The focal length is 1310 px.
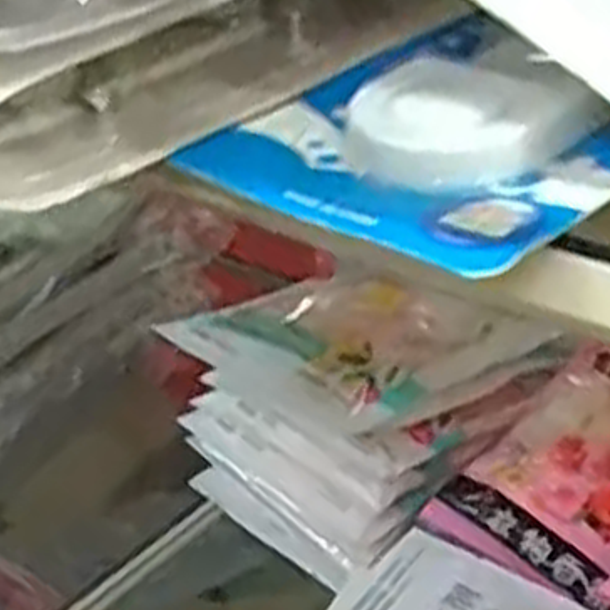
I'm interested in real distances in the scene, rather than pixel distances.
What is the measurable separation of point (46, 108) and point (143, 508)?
2.226 feet

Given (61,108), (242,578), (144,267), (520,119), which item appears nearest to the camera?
(520,119)

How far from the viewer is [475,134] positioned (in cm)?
28.1

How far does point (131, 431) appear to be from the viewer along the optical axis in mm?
932

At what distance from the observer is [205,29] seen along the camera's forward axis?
14.06 inches

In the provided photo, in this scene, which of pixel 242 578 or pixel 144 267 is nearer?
pixel 144 267

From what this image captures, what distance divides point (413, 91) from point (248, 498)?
449mm

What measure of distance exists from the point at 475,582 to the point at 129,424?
435 mm

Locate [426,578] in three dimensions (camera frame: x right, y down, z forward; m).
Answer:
(0.051, 0.116, 0.544)

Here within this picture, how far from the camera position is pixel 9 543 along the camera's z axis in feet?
3.06

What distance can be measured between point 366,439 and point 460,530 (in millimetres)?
64

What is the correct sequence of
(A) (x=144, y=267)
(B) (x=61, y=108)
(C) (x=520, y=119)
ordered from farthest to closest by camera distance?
(A) (x=144, y=267) > (B) (x=61, y=108) > (C) (x=520, y=119)

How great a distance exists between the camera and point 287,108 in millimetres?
328

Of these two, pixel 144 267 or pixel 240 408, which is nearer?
pixel 240 408

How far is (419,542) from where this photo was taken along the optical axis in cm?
55.6

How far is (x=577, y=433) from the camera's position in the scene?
605 mm

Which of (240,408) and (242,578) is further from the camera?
(242,578)

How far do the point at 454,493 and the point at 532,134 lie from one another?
0.34 meters

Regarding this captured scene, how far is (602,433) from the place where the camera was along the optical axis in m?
0.61

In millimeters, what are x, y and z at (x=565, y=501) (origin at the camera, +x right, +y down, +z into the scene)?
(117, 88, 577)

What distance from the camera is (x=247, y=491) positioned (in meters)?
0.72

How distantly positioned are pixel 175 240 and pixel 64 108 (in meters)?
0.48

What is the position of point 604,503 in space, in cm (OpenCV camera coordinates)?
(13.5, 8.9, 57.7)
